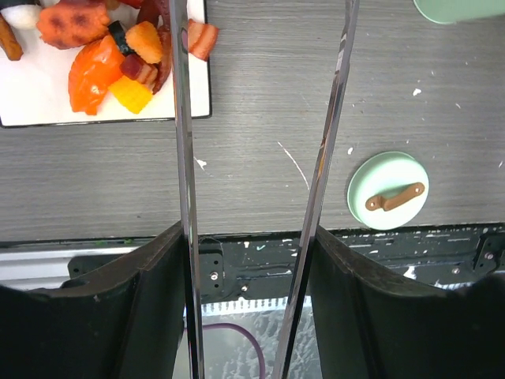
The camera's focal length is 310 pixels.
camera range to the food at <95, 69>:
11 inches
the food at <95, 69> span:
3 inches
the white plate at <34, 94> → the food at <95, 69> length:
3 inches
